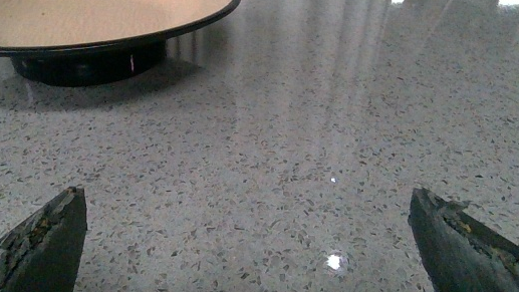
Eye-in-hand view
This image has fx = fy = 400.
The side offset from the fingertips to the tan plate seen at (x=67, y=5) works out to 12.4 cm to the left.
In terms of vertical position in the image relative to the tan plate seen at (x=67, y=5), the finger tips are further down.
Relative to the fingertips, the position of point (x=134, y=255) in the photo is lower.
